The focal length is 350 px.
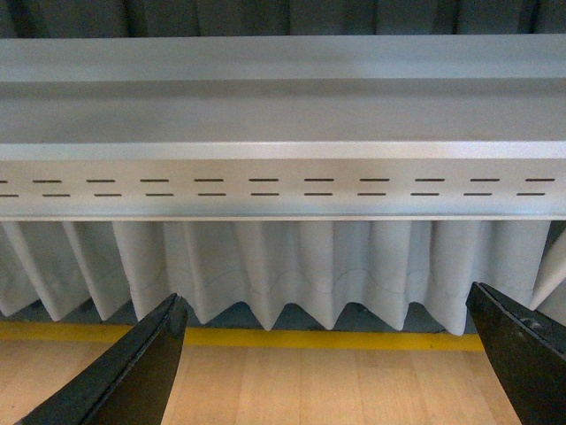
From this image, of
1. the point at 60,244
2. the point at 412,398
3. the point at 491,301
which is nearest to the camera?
the point at 491,301

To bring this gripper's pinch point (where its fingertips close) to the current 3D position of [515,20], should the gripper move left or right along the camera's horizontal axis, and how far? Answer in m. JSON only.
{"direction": "right", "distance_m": 0.347}

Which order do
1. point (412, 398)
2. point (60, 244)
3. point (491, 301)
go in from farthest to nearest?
1. point (60, 244)
2. point (412, 398)
3. point (491, 301)

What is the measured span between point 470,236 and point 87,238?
2.448 feet

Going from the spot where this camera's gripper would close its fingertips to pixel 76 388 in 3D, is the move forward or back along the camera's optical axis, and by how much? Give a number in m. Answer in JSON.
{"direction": "back", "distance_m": 0.035}

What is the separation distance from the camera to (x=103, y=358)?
7.3 centimetres

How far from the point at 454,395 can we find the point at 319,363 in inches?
10.45

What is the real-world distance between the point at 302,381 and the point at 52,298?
55.9 centimetres

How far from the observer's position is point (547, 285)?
0.674 meters

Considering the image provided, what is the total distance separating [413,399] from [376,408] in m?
0.077

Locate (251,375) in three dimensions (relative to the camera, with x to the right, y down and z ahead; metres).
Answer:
(-0.065, 0.327, 0.721)

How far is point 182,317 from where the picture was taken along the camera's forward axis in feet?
0.320

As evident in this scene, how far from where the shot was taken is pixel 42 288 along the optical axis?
2.449 ft

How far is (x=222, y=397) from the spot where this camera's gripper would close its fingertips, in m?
0.681

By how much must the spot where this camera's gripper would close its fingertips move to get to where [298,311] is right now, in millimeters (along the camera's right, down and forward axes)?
(27, 196, 714)

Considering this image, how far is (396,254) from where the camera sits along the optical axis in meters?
0.681

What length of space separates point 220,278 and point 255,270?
4.05 inches

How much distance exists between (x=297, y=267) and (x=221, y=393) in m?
0.289

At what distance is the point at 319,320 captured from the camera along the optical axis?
751 mm

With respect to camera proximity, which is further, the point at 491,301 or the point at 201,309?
the point at 201,309

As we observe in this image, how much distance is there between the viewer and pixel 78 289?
81.4 cm

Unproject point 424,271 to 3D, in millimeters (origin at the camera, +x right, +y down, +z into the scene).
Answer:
(300, 116, 749)

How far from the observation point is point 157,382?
0.082 meters

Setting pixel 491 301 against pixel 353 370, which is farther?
pixel 353 370

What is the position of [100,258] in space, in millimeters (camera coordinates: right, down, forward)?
(-391, 88, 747)

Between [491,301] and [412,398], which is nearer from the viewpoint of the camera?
[491,301]

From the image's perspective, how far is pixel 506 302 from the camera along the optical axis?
8.6 centimetres
